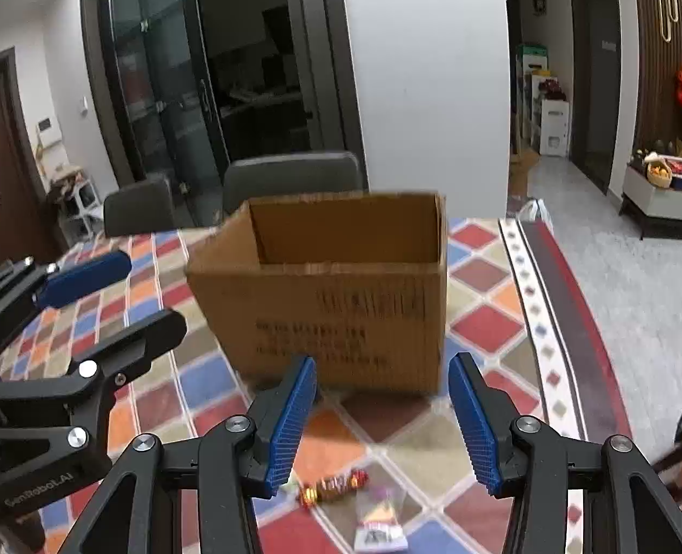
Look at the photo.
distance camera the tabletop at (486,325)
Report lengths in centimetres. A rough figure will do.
36

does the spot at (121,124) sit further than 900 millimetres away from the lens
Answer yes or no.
Yes

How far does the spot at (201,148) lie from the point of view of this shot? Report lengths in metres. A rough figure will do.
1.57

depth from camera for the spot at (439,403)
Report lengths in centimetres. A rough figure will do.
30

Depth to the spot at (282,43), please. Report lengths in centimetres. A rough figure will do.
286

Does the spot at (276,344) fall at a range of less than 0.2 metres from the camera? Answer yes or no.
No

